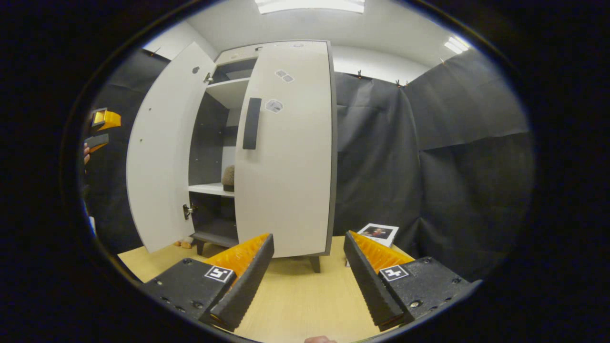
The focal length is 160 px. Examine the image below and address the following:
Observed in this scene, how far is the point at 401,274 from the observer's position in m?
0.057

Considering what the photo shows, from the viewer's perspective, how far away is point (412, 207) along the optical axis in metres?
0.874

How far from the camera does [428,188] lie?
2.559ft

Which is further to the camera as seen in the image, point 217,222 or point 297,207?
point 217,222

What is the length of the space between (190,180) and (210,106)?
0.352 metres

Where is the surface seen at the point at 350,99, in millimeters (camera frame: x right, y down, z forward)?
(312, -604, 915)

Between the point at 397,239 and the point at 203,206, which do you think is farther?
the point at 397,239

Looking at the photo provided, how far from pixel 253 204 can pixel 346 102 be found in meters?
0.949

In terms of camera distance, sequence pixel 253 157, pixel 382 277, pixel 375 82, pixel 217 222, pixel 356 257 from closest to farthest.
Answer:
1. pixel 382 277
2. pixel 356 257
3. pixel 253 157
4. pixel 217 222
5. pixel 375 82

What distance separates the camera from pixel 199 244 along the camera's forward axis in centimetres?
43.9

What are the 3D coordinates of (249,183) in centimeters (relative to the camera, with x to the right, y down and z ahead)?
(-13.7, 2.4, 35.6)

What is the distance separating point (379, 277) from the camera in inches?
2.53

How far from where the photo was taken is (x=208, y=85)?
0.407m

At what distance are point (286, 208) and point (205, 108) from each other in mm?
538

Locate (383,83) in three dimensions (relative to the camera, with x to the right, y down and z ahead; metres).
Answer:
(0.618, -0.830, 0.878)

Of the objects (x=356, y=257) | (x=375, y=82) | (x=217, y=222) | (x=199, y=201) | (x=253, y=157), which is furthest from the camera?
(x=375, y=82)

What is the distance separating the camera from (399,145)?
894 mm

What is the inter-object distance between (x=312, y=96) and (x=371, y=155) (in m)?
0.678

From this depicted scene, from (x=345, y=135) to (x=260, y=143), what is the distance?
2.270 feet

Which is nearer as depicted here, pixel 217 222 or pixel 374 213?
pixel 217 222

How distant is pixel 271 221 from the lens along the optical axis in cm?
37.1

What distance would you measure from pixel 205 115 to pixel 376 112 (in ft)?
3.356

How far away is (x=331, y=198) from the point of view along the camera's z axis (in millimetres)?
407
